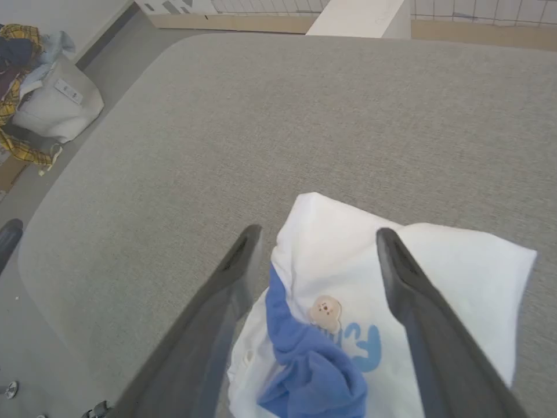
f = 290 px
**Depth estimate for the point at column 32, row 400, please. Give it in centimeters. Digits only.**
85.3

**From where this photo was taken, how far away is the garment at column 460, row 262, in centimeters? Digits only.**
14.4

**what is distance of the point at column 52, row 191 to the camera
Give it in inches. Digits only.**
19.1

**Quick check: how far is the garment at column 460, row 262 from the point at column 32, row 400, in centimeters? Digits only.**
119.0

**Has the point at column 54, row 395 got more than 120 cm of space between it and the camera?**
No.

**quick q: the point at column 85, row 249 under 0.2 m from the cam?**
No.

